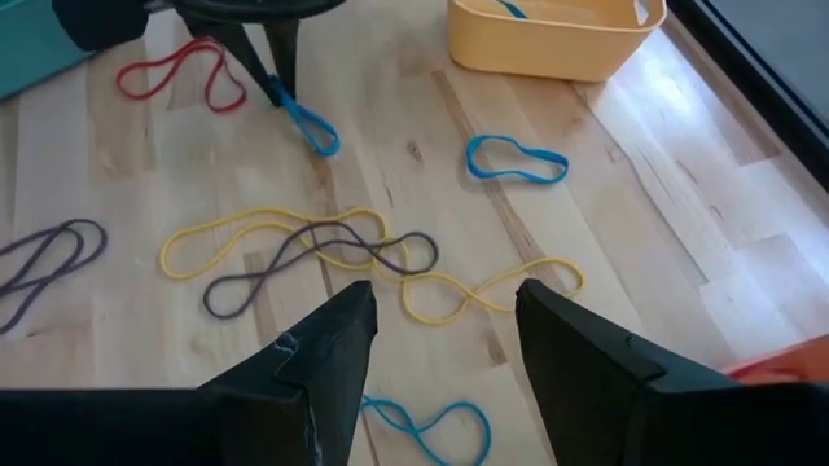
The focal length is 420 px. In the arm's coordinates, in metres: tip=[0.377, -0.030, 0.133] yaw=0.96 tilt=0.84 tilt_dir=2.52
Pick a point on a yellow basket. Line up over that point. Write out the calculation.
Yellow basket: pixel (574, 40)
Spot straight below the gripper: (427, 379)
Offset right in the picture: about 0.101 m
Offset up in the picture: about 0.217 m
Picture right, in the arm's axes = (cos(yaw), sin(yaw)) = (cos(0.96), sin(0.96)) = (0.574, 0.819)
Picture up, in the arm's axes = (-sin(yaw), cos(yaw)) = (-0.819, 0.574)
Move = offset right * picture right + offset up * picture up = 0.101 * (0.574, 0.819) + 0.217 * (-0.819, 0.574) = (-0.120, 0.207) m
Target = tip + move = (0.377, -0.030) + (-0.120, 0.207) = (0.257, 0.177) m
Length of the move = sqrt((-0.120)^2 + 0.207^2) = 0.239 m
Lined up to begin with (within 0.02 m)? 0.239 >= 0.02, so no
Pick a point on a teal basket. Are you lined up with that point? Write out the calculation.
Teal basket: pixel (39, 51)
Spot straight below the gripper: (427, 379)
Offset right in the picture: about -0.271 m
Offset up in the picture: about 0.209 m
Picture right, in the arm's axes = (cos(yaw), sin(yaw)) = (cos(0.96), sin(0.96)) = (0.574, 0.819)
Picture up, in the arm's axes = (-sin(yaw), cos(yaw)) = (-0.819, 0.574)
Move = offset right * picture right + offset up * picture up = -0.271 * (0.574, 0.819) + 0.209 * (-0.819, 0.574) = (-0.327, -0.102) m
Target = tip + move = (0.377, -0.030) + (-0.327, -0.102) = (0.050, -0.132) m
Length of the move = sqrt((-0.327)^2 + (-0.102)^2) = 0.343 m
Lined up (within 0.02 m)? 0.343 >= 0.02, so no
